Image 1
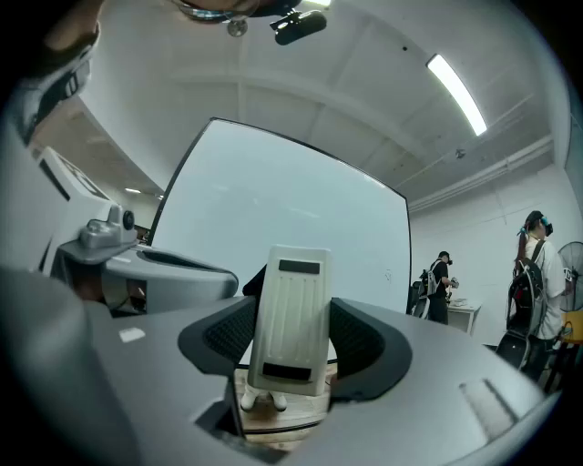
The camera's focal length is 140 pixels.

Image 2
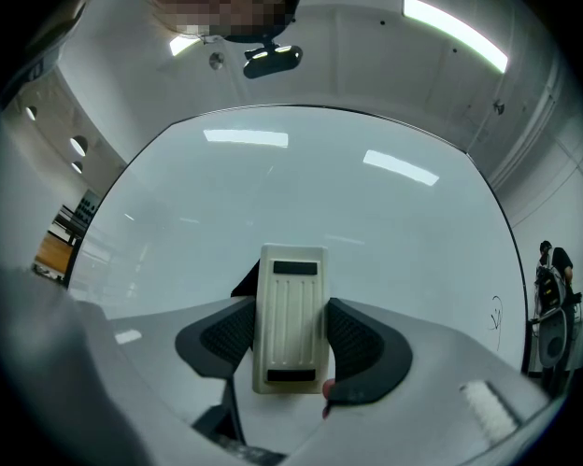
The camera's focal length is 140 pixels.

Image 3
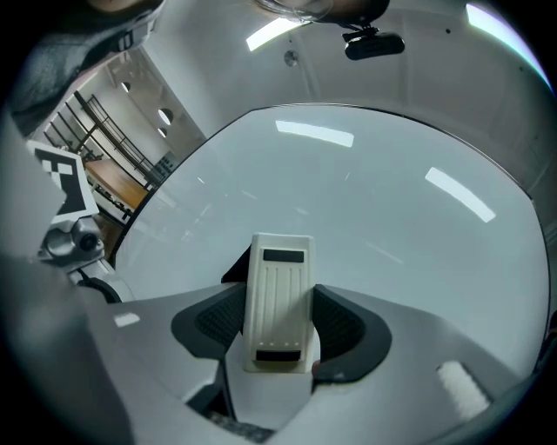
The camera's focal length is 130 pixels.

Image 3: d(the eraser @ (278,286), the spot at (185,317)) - 5.9 cm
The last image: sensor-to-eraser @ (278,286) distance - 8.5 cm
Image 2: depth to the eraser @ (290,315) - 8.3 cm
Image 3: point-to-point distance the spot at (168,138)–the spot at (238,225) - 382.5 cm
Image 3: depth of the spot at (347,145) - 22.7 cm
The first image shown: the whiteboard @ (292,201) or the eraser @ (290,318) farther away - The whiteboard
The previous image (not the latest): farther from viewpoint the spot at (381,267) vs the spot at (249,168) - The spot at (249,168)
